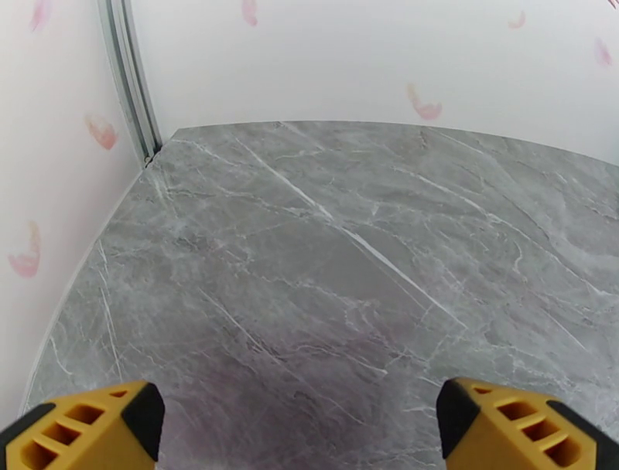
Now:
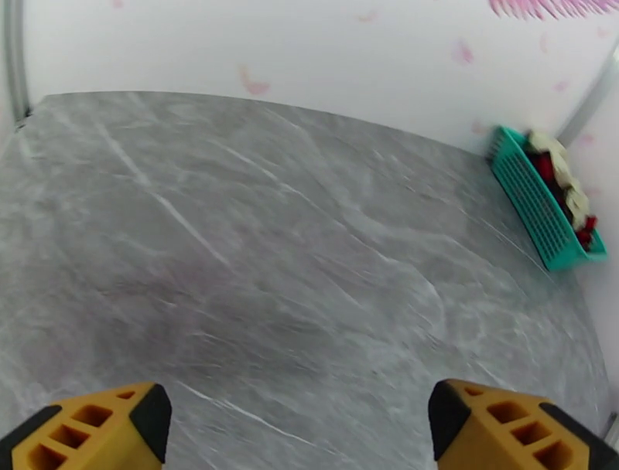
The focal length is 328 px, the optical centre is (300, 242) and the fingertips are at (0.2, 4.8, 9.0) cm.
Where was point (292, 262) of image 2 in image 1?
[519, 305]
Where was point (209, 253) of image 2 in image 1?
[426, 301]
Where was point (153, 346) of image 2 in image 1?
[356, 430]
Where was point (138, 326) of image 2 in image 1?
[334, 403]
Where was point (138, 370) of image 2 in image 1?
[329, 463]
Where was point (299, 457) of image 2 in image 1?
out of view
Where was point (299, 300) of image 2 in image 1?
[532, 351]
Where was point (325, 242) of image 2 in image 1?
[545, 278]
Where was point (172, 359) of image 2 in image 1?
[383, 445]
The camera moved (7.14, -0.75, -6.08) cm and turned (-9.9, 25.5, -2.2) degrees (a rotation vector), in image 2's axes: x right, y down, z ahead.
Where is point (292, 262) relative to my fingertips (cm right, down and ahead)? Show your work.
Same point in image 1: (519, 305)
Lens distortion: too large to triangulate
Depth by eye ~ 32.5 cm
Right of the camera = (x - centre x) * depth / focal length = (292 - 300) * 32.5 / 328 = -0.8 cm
Down from the camera = (y - centre y) * depth / focal length = (262 - 242) * 32.5 / 328 = 2.0 cm
From the fingertips = (right, down, depth) - fingertips = (-0.8, 2.0, 32.5) - (0.2, 4.8, 9.0) = (-1.0, -2.8, 23.5) cm
Between the fingers? no
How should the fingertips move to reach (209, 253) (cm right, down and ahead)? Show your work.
Same point in image 1: (426, 301)
Lens distortion: too large to triangulate
Depth by eye ~ 30.0 cm
Right of the camera ~ -8.6 cm
Down from the camera ~ 1.1 cm
From the fingertips = (right, down, depth) - fingertips = (-8.6, 1.1, 30.0) - (0.2, 4.8, 9.0) = (-8.8, -3.7, 21.0) cm
Between the fingers? no
